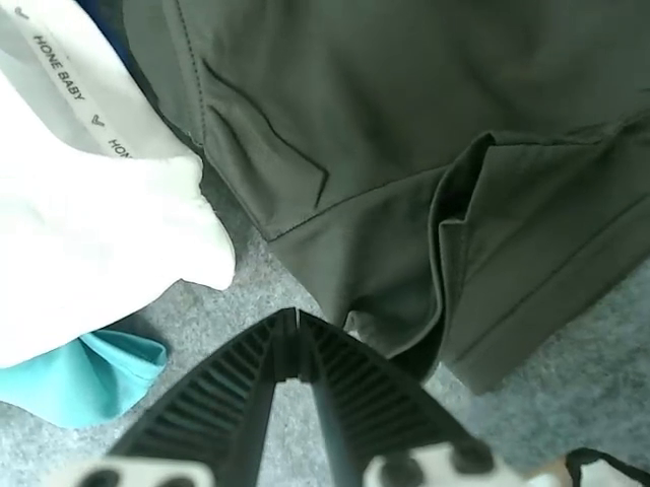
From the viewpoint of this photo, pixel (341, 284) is 203 mm away.
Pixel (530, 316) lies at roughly 194 mm from the camera.
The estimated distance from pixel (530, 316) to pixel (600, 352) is 33 mm.
